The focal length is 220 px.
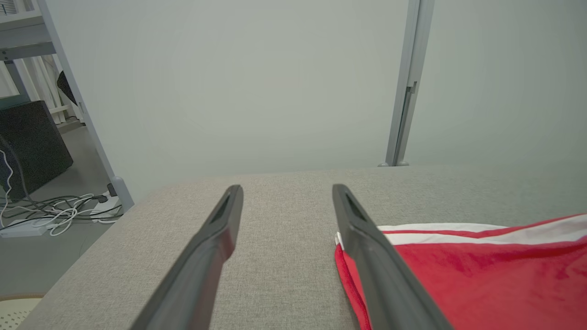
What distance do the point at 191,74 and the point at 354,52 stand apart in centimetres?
47.0

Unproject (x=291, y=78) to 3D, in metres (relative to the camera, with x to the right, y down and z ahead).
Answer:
(-0.008, -0.282, 0.652)

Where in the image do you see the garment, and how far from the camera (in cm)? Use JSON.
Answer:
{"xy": [482, 275], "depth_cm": 20.6}

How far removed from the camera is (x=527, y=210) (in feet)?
1.042

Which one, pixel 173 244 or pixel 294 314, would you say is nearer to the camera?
pixel 294 314

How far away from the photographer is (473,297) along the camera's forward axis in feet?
0.617

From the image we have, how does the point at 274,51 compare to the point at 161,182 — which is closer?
the point at 274,51

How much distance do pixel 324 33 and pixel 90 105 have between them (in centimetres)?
72.9

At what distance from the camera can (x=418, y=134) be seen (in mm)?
745

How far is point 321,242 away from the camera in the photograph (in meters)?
0.280

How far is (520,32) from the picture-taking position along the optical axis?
0.602 meters

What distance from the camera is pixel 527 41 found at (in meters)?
0.611

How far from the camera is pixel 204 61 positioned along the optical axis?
620 millimetres

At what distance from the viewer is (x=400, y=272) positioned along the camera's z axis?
2.49 inches

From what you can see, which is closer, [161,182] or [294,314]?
[294,314]

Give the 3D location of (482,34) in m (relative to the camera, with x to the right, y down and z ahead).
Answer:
(0.537, -0.400, 0.608)

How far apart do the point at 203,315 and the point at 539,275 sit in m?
0.286
